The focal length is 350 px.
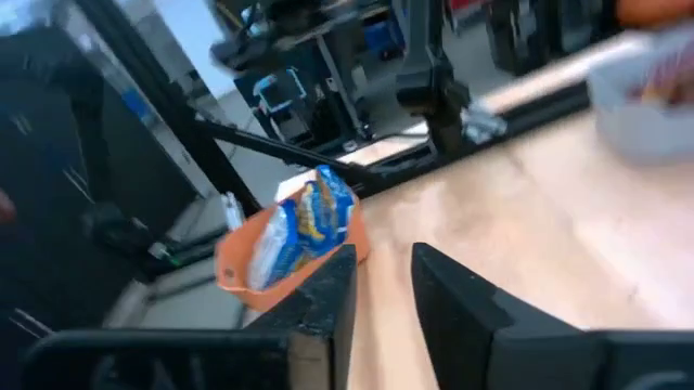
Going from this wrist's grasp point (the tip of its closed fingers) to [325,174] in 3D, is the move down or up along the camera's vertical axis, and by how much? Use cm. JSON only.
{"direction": "up", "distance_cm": 5.1}

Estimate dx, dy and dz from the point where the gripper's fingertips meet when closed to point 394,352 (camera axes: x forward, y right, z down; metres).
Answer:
(0.243, 0.037, 0.138)

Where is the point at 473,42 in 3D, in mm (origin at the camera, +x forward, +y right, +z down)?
(3514, 1273, -1568)

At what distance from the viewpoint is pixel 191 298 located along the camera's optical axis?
219.0 cm

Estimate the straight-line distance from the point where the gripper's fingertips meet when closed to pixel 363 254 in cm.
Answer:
36.6

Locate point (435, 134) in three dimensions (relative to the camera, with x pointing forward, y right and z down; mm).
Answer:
(554, 139, -100)

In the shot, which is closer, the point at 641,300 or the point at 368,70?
the point at 641,300

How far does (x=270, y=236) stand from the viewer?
0.482m

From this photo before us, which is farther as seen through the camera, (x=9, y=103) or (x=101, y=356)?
(x=9, y=103)

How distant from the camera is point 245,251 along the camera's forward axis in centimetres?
52.2

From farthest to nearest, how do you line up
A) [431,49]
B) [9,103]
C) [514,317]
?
[9,103] → [431,49] → [514,317]

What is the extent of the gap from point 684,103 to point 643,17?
268.4 cm

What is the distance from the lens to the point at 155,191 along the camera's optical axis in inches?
119.45

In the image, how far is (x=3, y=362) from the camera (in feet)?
6.000

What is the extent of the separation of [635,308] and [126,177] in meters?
3.250

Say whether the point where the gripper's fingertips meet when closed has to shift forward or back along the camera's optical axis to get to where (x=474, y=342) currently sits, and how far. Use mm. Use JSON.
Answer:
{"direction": "back", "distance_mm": 45}

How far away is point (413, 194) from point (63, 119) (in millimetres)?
3052

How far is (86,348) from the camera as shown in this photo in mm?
35

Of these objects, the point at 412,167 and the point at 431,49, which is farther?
the point at 412,167

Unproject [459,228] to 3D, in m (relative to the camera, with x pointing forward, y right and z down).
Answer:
(0.447, 0.143, 0.039)

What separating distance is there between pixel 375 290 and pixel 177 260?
1.492ft

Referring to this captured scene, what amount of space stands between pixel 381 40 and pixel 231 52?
130.05 inches

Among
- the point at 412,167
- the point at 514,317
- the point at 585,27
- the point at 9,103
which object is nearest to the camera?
the point at 514,317

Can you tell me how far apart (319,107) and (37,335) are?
2.291m

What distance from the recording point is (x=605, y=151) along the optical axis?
1.439 feet

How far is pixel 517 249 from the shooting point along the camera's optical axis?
1.257ft

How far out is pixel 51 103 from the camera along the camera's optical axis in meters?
2.526
